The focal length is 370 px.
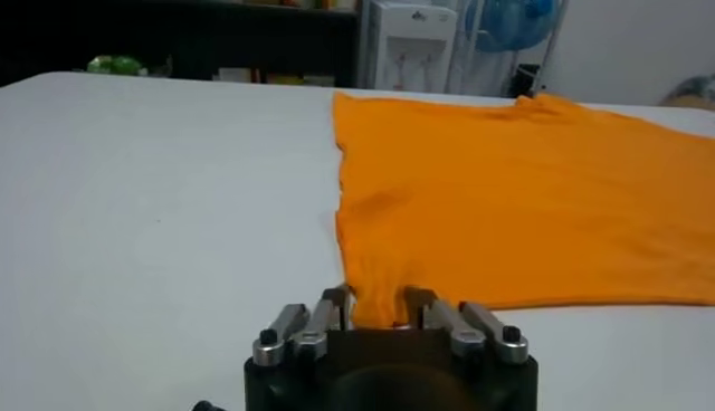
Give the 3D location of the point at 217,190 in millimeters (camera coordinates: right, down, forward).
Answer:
(-124, -16, 317)

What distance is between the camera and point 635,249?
0.951 feet

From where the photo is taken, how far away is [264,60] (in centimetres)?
172.9

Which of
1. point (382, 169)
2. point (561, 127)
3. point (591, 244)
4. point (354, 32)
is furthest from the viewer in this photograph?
point (354, 32)

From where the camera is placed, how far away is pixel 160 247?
25.3cm

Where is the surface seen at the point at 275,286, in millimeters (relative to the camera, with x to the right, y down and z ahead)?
(-54, 48, 230)

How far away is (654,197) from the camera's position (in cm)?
36.6

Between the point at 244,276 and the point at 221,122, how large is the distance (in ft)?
0.874

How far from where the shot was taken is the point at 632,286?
256 millimetres

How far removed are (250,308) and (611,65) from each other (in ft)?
7.776

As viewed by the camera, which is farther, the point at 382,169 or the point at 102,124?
the point at 102,124

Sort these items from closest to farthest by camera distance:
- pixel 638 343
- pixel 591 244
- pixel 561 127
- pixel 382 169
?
1. pixel 638 343
2. pixel 591 244
3. pixel 382 169
4. pixel 561 127

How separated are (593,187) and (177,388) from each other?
39.7 cm

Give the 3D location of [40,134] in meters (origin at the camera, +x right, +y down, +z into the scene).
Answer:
(-0.337, -0.078, 0.382)

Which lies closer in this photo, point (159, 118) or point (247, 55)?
point (159, 118)

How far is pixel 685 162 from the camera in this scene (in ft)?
1.455

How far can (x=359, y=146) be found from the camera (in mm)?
403

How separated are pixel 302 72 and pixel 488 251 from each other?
1639 mm

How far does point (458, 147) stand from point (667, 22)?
7.217 ft

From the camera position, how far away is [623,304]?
24.4 centimetres

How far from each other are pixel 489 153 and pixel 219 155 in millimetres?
294

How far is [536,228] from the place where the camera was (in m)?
0.305

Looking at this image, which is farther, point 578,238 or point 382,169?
point 382,169
